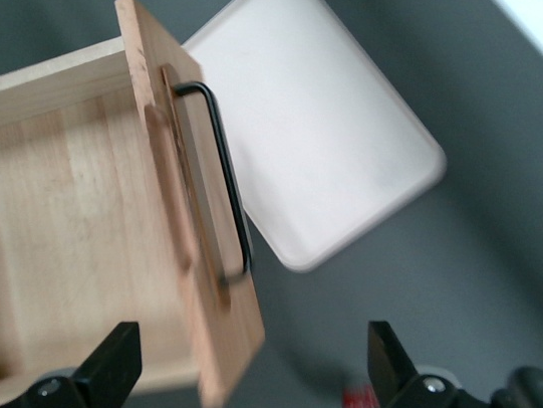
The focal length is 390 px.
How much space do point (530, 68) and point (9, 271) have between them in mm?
670

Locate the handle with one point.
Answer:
(230,185)

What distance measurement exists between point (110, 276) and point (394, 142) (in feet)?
1.314

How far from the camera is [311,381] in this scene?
0.571 metres

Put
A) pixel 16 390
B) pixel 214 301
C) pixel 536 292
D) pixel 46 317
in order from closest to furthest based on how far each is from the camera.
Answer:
pixel 214 301 < pixel 16 390 < pixel 46 317 < pixel 536 292

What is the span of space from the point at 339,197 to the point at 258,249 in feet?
0.472

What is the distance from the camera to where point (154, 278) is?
1.181 feet

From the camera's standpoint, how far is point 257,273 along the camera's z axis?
0.586 metres

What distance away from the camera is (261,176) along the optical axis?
582mm

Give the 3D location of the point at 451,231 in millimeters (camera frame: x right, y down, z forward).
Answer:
(246, 38, 527)

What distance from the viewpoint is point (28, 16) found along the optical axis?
2.178ft

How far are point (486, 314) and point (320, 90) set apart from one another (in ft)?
1.262

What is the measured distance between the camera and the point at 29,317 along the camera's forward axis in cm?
38.6

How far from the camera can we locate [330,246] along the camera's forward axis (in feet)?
1.843

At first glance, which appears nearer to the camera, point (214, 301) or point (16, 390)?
point (214, 301)

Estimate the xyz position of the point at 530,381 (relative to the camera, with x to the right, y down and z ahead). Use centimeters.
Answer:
(6.3, 4.3, 9.4)

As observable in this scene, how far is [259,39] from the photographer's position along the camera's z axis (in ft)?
1.900
